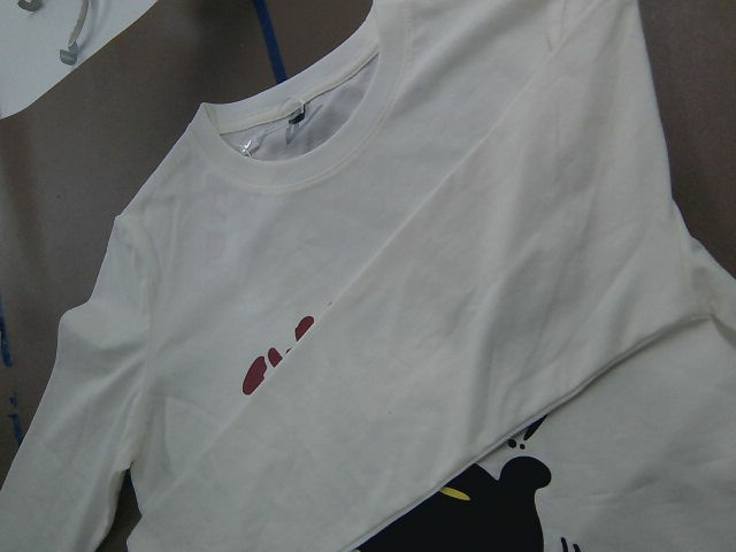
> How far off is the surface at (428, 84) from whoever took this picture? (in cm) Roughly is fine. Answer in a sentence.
The surface at (428, 84) has a depth from the camera of 36 cm.
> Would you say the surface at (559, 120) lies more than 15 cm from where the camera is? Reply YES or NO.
YES
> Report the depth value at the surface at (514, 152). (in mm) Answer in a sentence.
Seen from the camera, the surface at (514, 152) lies at a depth of 333 mm.
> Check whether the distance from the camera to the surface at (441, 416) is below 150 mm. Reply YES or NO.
NO
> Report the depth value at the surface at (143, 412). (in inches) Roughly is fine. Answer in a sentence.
From where the picture was taken, the surface at (143, 412) is about 18 in away.
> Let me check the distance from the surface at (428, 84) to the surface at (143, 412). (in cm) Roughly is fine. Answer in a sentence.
Taking depth into account, the surface at (428, 84) and the surface at (143, 412) are 35 cm apart.
